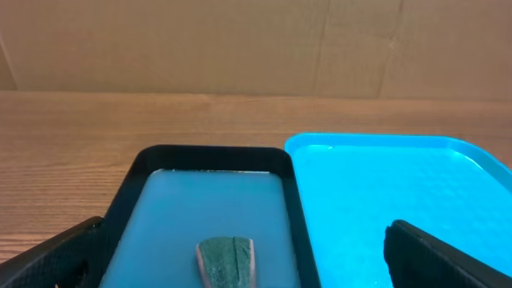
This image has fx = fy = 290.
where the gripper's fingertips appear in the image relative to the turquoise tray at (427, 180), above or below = below
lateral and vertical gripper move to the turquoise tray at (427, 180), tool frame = 24.2 cm right, 15.5 cm down
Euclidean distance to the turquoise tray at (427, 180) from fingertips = 37.7 cm
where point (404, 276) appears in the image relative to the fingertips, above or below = below
